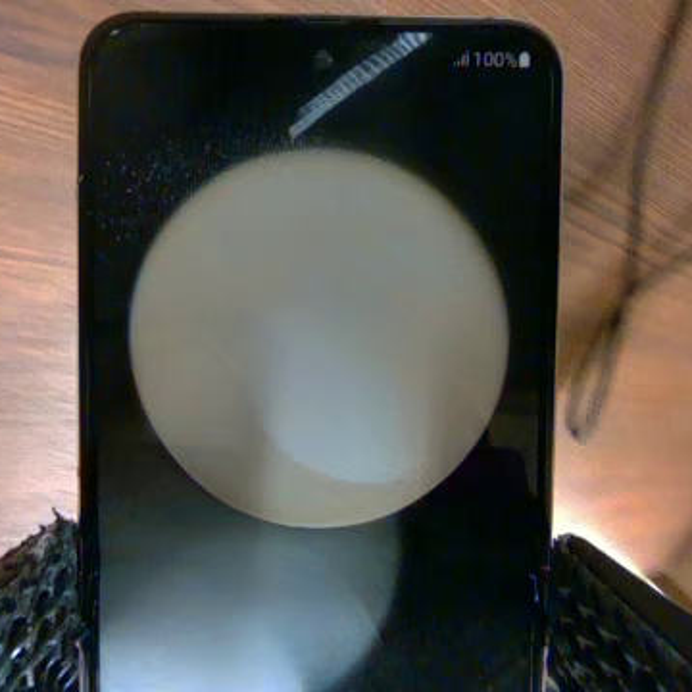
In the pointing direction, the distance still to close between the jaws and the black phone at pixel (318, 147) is 0.018 metres.
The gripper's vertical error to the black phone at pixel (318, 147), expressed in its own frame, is 0.059 metres up.
